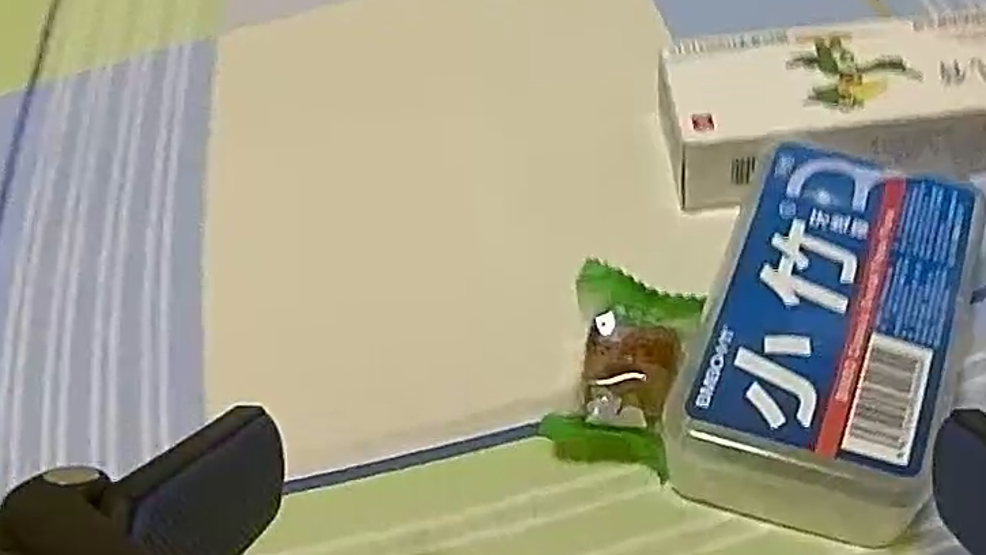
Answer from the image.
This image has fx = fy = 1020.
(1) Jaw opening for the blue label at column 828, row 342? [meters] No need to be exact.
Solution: 0.05 m
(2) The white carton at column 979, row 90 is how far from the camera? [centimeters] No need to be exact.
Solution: 25 cm
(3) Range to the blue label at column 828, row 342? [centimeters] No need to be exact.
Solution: 20 cm
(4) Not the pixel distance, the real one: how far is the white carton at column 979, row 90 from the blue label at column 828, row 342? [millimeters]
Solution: 93 mm
